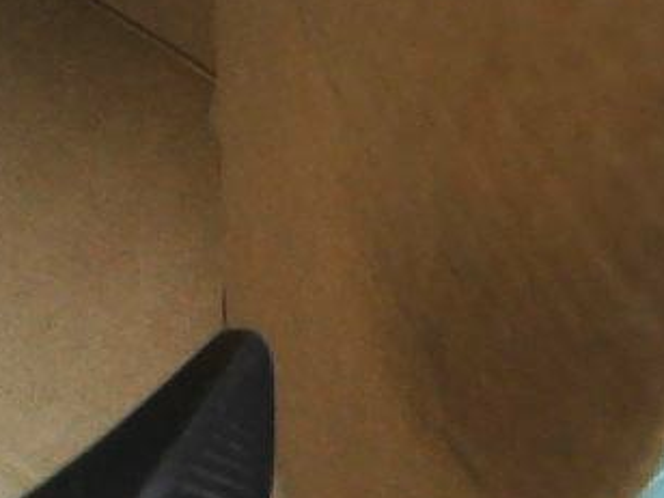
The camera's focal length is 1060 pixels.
> Let me check the distance from the point at (x=85, y=378) to the point at (x=246, y=365). [m] Answer in JSON.
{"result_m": 0.149}
> Looking at this photo, what's the depth of the point at (x=9, y=61) (m)? Answer in JSON.
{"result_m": 0.296}
> Who is nearer to the camera, the point at (x=85, y=378) or the point at (x=246, y=365)? Answer in JSON.
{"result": "point at (x=246, y=365)"}
> Tell me the distance from the viewpoint to the point at (x=33, y=434). [m] Answer in JSON.
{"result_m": 0.246}
